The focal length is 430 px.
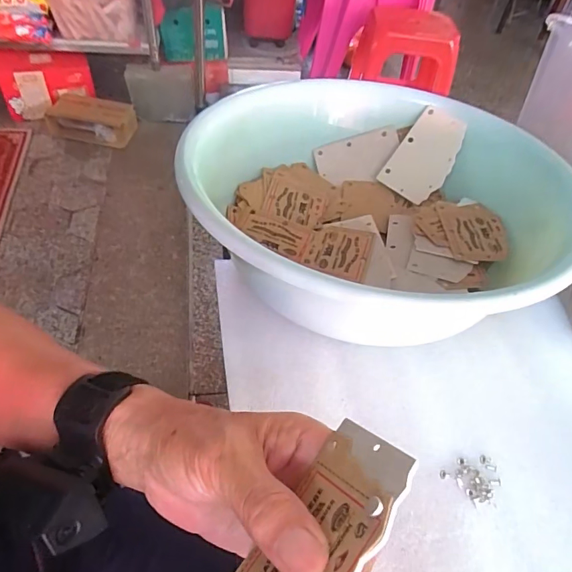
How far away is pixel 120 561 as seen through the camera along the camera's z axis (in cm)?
33.1

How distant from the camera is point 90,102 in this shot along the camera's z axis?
1.903m

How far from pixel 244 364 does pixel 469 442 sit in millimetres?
169

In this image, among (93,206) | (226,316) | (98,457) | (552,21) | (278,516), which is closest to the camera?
(278,516)

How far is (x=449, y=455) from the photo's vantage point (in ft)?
0.901

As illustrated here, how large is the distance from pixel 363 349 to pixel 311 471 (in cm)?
14.4

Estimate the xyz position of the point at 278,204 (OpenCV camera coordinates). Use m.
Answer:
(-0.006, -0.071, 0.401)

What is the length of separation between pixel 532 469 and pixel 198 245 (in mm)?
1349

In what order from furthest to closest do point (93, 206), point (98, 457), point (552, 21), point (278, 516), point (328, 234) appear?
point (93, 206) > point (552, 21) > point (328, 234) > point (98, 457) > point (278, 516)

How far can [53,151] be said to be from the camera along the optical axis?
177.7 cm

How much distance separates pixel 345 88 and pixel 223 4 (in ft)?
6.068

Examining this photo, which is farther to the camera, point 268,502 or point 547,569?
point 547,569

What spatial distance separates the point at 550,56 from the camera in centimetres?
43.7

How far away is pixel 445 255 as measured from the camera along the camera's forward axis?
36.1 centimetres

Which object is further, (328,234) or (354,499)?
(328,234)

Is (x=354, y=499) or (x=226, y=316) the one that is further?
(x=226, y=316)

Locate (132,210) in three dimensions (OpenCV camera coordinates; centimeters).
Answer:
(-54.8, -25.9, 159.6)

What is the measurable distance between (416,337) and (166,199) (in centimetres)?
150.9

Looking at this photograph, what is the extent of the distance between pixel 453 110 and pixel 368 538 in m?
0.411

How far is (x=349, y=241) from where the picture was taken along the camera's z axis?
1.219 feet

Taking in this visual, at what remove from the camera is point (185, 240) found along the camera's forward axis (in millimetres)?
1522

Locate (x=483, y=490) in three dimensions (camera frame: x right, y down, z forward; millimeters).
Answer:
(127, 133, 263)

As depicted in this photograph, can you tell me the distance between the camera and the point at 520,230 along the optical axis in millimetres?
359
